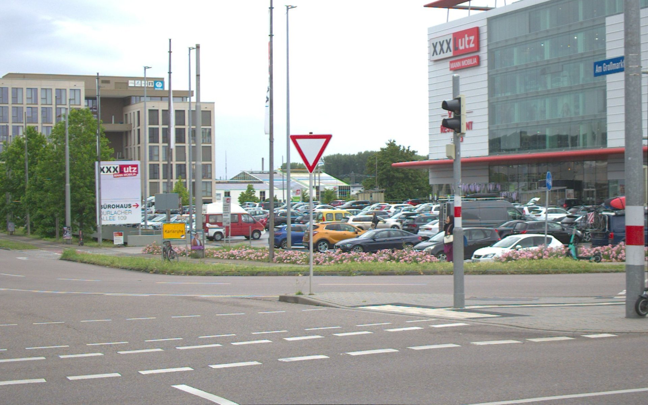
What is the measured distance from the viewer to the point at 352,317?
17606 millimetres

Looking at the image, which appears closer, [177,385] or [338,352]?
[177,385]

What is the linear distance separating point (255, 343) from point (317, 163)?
8025 mm

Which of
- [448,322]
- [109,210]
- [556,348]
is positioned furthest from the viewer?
[109,210]

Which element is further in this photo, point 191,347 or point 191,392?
point 191,347

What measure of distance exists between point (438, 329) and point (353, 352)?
7.61 feet

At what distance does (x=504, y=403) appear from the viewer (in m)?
8.90

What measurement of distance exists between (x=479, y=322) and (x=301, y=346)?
3138 millimetres

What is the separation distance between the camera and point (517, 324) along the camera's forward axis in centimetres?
1488

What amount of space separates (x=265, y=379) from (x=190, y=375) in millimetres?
863

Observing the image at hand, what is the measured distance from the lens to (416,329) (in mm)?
14822

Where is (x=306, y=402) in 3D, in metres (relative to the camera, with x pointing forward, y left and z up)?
(9.34, 0.12, -1.63)

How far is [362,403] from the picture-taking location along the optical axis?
911cm

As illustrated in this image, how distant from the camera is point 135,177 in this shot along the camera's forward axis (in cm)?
7830

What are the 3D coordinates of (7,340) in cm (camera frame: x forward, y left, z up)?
(1553, 422, -190)

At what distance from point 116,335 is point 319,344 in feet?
11.8

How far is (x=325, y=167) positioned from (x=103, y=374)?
10.6m

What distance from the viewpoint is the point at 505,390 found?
9.67 m

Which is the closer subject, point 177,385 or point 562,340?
point 177,385

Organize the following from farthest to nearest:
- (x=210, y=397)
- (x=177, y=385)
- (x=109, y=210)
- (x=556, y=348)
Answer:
(x=109, y=210) > (x=556, y=348) > (x=177, y=385) > (x=210, y=397)

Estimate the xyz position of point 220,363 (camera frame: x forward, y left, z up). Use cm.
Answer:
(1217, 107, -172)

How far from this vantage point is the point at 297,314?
18469mm

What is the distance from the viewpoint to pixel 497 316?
1654cm
